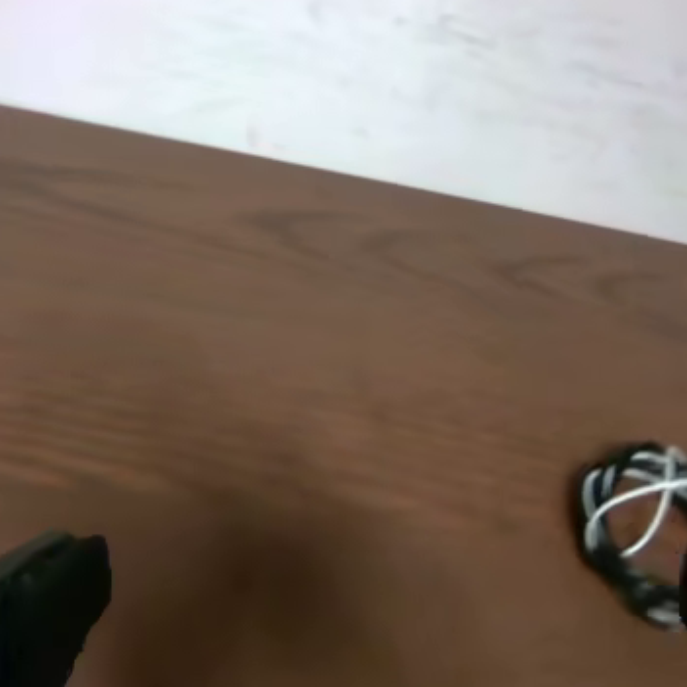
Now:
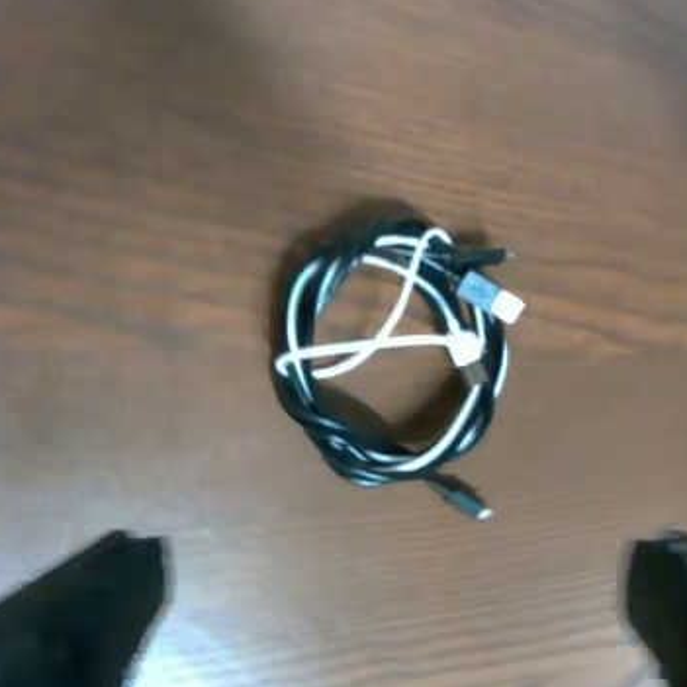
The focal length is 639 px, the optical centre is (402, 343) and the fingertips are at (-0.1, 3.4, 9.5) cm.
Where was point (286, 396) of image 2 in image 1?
[595, 562]
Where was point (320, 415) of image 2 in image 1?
[624, 567]
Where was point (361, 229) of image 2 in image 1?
[619, 451]
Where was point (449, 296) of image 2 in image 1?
out of view
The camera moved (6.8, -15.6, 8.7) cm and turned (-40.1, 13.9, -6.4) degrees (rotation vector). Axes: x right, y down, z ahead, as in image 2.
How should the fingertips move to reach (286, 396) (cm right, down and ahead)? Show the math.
In image 1: (595, 562)
Lens distortion: small
Without the rotation = (595, 562) rotated by (40.1, -13.9, 6.4) degrees = (431, 106)
Parallax in y = 106 - 396 = -290 px
Pixels from centre = 106 - 343 = -237 px
Depth = (focal length × move down - pixels from centre × move ahead) / parallax = (639 × (-15.6) - (-237) × 8.7) / (-290) = (-9968.4 - (-2061.9)) / (-290) = -7906.5 / (-290) = 27.3 cm
Right of the camera = (x - centre x) × depth / focal length = (286 - 402) × 27.3 / 639 = -5.0 cm
Down from the camera = (y - centre y) × depth / focal length = (396 - 343) × 27.3 / 639 = 2.3 cm
Offset = (right, down, depth) - fingertips = (-5.0, 2.3, 27.3) - (-0.1, 3.4, 9.5) = (-4.9, -1.1, 17.8) cm
Is that point where the fingertips would close? no
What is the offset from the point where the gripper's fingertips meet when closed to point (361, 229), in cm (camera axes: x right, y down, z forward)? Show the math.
In image 1: (619, 451)
Lens distortion: small
Without the rotation = (619, 451) rotated by (40.1, -13.9, 6.4) degrees = (480, -10)
Parallax in y = -10 - 229 = -239 px
Pixels from centre = -10 - 343 = -353 px
Depth = (focal length × move down - pixels from centre × move ahead) / parallax = (639 × (-15.6) - (-353) × 8.7) / (-239) = (-9968.4 - (-3071.1)) / (-239) = -6897.3 / (-239) = 28.9 cm
Right of the camera = (x - centre x) × depth / focal length = (361 - 402) × 28.9 / 639 = -1.9 cm
Down from the camera = (y - centre y) × depth / focal length = (229 - 343) × 28.9 / 639 = -5.2 cm
Offset = (right, down, depth) - fingertips = (-1.9, -5.2, 28.9) - (-0.1, 3.4, 9.5) = (-1.8, -8.6, 19.4) cm
Is that point where the fingertips would close? no
